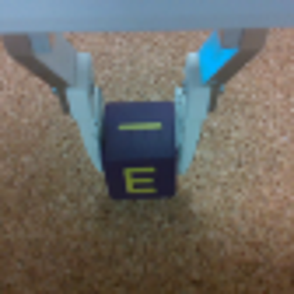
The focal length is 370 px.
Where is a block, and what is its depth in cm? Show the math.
Position in the image: (138, 152)
Edge pixels: (103, 150), (173, 150)
Size in pixels = 173 - 103 = 70 px
Actual size ~ 3.3 cm
Depth = focal length * actual size / size in pixels = 370 * 3.3 / 70 = 17.4 cm
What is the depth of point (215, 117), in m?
0.247
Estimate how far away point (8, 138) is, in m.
0.240
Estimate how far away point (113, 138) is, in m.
0.176
